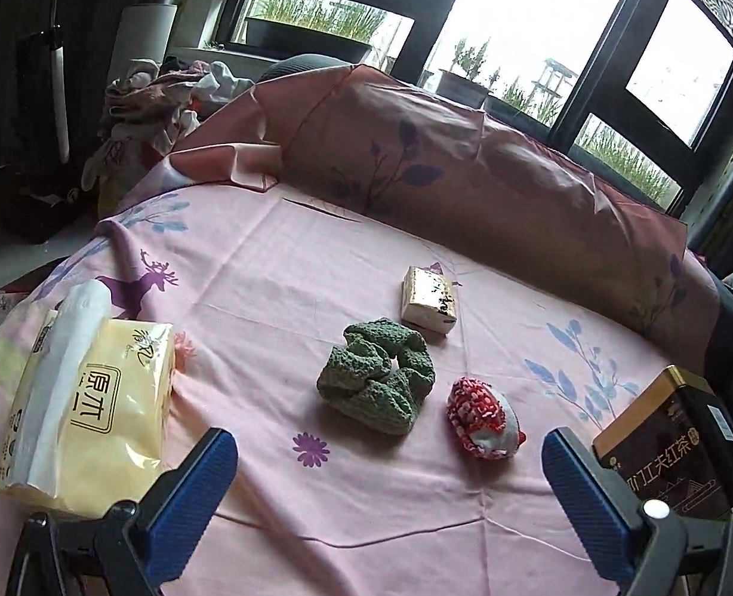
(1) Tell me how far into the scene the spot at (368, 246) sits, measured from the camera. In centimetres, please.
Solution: 44.8
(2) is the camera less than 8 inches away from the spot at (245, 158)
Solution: no
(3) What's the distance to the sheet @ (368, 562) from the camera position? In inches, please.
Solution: 6.7
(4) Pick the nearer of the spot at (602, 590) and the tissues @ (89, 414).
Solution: tissues @ (89, 414)
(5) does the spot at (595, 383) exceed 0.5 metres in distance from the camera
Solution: no
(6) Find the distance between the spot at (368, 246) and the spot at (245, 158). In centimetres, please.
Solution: 21.5
